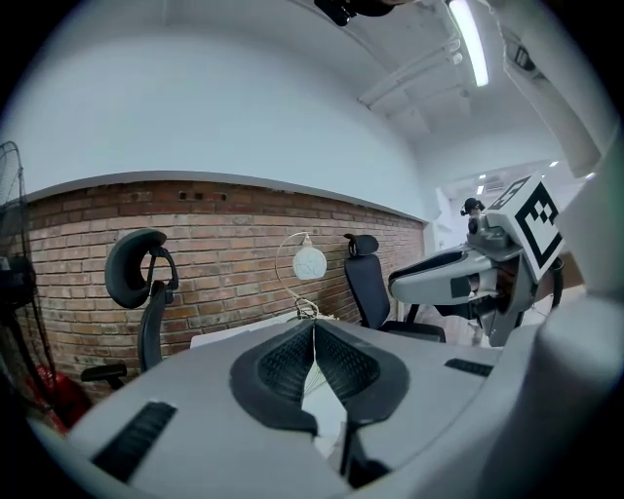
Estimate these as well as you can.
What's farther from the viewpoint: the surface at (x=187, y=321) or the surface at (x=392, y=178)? the surface at (x=392, y=178)
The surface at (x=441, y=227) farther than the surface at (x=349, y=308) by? 153 cm
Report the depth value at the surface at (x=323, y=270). 55 cm
